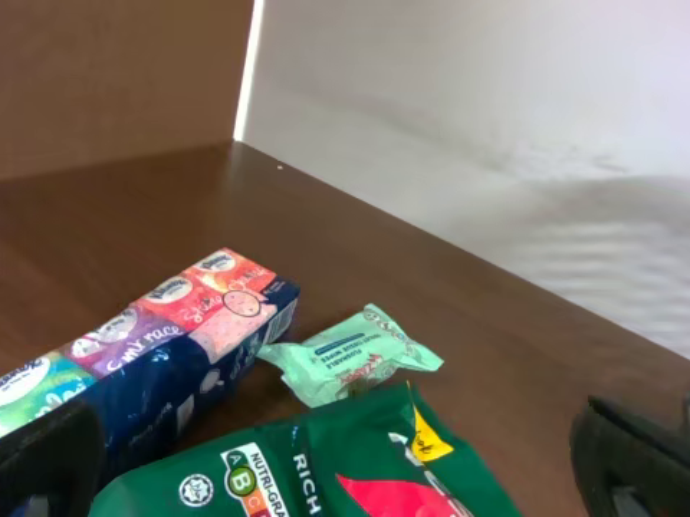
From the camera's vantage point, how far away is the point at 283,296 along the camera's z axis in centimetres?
34.8

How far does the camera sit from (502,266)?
617 mm

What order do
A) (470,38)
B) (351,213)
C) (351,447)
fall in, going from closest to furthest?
(351,447) < (470,38) < (351,213)

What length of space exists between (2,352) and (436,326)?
0.348 metres

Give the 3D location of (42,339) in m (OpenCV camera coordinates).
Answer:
(-0.206, 0.055, 0.317)

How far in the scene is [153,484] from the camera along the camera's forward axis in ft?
0.579

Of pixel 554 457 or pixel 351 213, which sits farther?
pixel 351 213

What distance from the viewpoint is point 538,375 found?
1.427 ft

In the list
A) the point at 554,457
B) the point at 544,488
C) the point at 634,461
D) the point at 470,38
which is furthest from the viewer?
the point at 470,38

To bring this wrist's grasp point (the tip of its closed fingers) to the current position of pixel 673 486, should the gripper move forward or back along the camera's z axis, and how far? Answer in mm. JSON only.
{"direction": "back", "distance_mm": 28}

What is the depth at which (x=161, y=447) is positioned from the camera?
25.8 cm

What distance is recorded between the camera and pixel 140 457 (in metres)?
0.240

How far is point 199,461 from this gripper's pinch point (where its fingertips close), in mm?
120

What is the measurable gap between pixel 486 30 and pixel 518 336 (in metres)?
0.355

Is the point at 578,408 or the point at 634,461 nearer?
the point at 634,461

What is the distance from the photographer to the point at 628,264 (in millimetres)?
544

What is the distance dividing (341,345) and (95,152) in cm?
41.0

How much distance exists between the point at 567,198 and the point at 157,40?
0.529 meters

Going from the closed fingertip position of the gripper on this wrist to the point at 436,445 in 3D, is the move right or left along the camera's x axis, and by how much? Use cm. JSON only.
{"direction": "right", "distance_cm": 5.7}

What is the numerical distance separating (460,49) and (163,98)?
0.382 metres

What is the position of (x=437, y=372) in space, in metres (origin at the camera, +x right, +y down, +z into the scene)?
(0.080, 0.098, 0.400)

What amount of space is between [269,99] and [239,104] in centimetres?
5.3

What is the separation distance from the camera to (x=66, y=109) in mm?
503

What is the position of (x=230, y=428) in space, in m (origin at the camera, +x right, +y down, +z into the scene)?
(-0.073, 0.108, 0.297)

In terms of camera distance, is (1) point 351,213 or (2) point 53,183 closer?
(2) point 53,183

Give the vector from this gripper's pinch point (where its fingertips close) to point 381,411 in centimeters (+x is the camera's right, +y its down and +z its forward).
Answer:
(2.0, 5.0, 15.9)

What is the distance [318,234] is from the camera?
1.824ft
